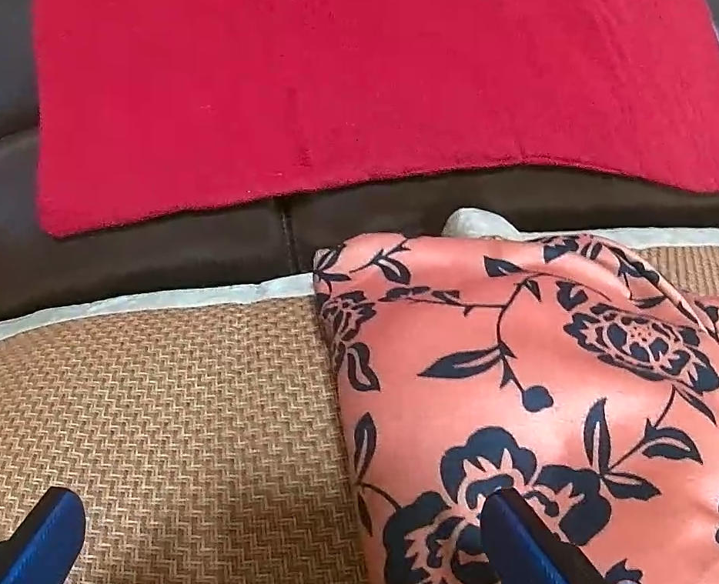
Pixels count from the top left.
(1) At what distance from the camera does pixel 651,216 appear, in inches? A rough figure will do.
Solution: Somewhere near 16 in.
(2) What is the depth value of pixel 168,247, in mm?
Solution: Looks like 369 mm.
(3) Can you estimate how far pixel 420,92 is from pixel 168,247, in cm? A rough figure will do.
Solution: The distance is about 25 cm.
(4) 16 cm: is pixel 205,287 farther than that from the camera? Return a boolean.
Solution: True
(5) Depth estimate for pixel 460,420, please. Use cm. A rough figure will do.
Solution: Its depth is about 17 cm.
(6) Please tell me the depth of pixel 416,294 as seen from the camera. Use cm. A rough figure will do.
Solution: I'd estimate 24 cm.
